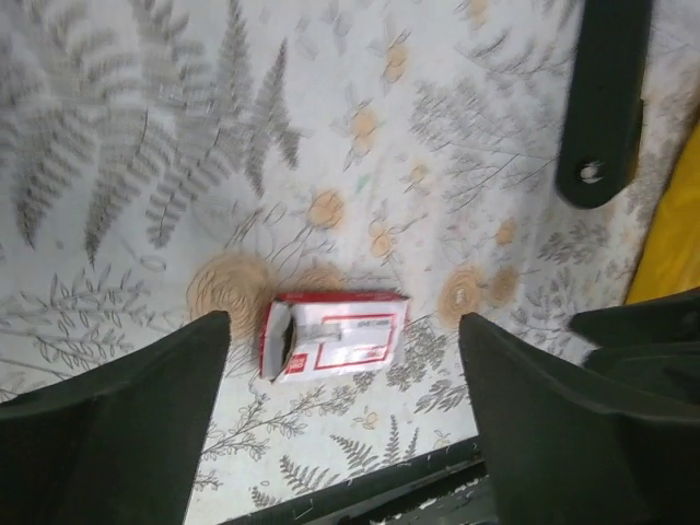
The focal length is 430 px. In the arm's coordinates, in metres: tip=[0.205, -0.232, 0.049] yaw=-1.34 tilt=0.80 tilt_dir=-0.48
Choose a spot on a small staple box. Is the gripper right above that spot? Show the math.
Small staple box: at (319, 334)
Spot straight below the gripper: (276, 280)
Error right in the image: about 0.013 m
Error up in the image: about -0.024 m
Image right, in the arm's axes = (cos(yaw), sin(yaw)) = (cos(-1.34), sin(-1.34)) = (0.229, -0.973)
Image up, in the arm's axes = (-sin(yaw), cos(yaw)) = (0.973, 0.229)
Move = error right * image right + error up * image up = 0.013 * (0.229, -0.973) + (-0.024) * (0.973, 0.229) = (-0.020, -0.018) m
New position = tip + move = (0.205, -0.232) + (-0.020, -0.018) = (0.185, -0.250) m
Length of the move = sqrt((-0.020)^2 + (-0.018)^2) = 0.027 m
Lined up (within 0.02 m)? 0.027 >= 0.02, so no
